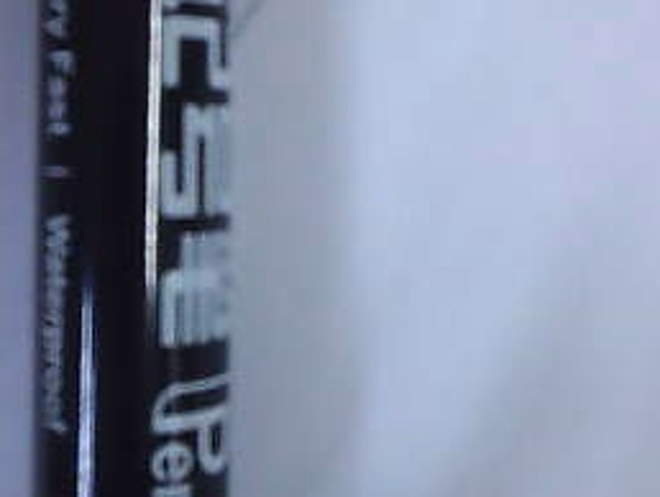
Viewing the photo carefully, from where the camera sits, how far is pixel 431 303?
0.11m

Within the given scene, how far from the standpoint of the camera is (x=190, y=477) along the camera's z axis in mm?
94

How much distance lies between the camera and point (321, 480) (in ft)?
0.36

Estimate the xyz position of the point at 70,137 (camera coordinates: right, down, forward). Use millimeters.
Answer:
(-21, -9, 91)

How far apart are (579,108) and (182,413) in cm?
4.4

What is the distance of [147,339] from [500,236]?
0.04m

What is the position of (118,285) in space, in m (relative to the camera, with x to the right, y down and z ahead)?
(-0.017, 0.003, 0.091)

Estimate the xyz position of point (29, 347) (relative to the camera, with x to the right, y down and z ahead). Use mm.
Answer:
(-28, 9, 109)

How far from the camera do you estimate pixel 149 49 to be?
0.09 m

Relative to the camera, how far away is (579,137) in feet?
0.35

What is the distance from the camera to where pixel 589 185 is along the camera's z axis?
0.349ft

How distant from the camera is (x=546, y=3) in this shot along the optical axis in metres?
0.10

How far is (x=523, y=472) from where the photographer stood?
109 mm

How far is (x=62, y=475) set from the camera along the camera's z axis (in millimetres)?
92

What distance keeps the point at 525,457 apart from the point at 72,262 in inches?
1.80

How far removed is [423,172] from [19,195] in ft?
0.12

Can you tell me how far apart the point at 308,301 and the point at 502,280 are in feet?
0.06
